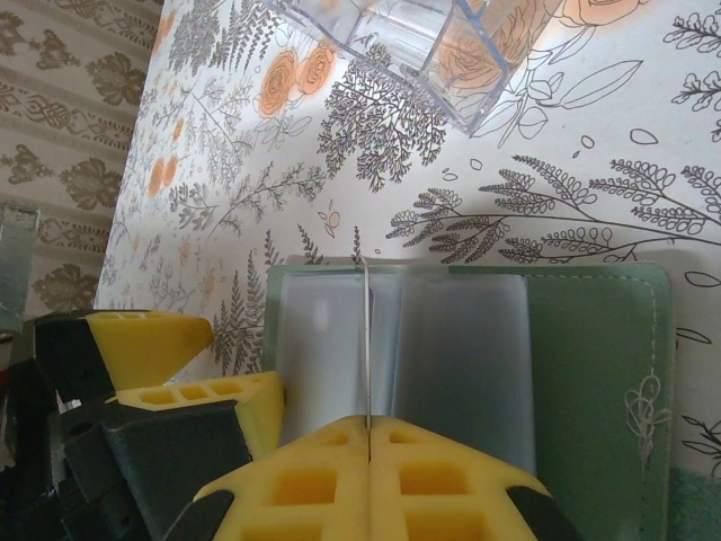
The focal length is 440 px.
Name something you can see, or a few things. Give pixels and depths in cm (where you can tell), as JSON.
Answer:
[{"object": "thin sheet", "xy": [370, 317]}, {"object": "card holder", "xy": [586, 382], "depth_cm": 10.2}]

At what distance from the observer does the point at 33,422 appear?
6.54 inches

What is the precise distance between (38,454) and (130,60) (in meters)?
0.579

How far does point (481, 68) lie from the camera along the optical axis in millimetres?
146

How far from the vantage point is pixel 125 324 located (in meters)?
0.228

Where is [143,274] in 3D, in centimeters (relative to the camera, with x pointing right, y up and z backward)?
(-19.7, -0.4, -39.1)

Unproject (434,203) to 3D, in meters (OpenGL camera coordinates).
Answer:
(0.024, 0.023, -0.152)

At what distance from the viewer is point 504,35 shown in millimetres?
141

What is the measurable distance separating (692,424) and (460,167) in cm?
9.4

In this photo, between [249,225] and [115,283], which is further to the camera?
[115,283]

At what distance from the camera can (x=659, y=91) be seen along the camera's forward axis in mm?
105

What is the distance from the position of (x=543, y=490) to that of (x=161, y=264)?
1.162 feet

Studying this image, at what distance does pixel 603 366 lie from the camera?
3.95 inches

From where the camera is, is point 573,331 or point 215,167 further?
point 215,167

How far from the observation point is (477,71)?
0.482 feet

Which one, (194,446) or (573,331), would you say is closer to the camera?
(573,331)

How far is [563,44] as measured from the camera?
0.126 m
